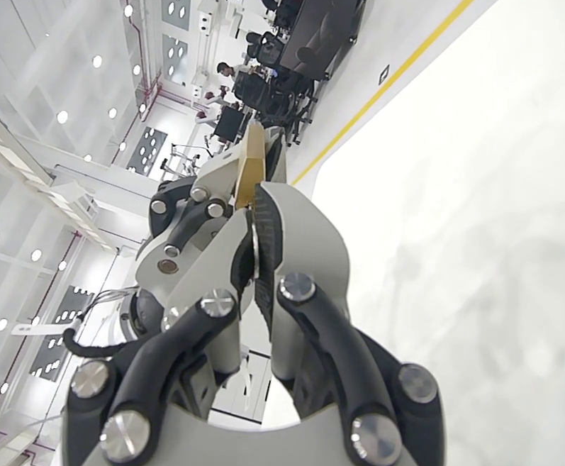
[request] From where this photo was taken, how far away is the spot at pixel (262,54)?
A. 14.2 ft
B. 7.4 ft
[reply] A.
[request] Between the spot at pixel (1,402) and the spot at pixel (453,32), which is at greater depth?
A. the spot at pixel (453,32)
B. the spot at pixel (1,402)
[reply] B.
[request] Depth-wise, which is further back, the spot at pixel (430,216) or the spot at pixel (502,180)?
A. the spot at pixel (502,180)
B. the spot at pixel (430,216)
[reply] B.
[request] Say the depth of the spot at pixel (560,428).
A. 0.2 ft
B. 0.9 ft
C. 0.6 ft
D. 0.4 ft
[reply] C.
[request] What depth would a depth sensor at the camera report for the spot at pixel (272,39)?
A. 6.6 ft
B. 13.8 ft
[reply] B.
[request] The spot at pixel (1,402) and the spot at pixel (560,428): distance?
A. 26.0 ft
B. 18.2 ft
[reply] A.
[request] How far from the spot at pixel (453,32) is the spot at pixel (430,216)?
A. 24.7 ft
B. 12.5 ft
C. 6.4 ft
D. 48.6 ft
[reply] C.
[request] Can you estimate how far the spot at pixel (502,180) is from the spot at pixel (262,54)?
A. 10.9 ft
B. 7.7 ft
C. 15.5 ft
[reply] C.
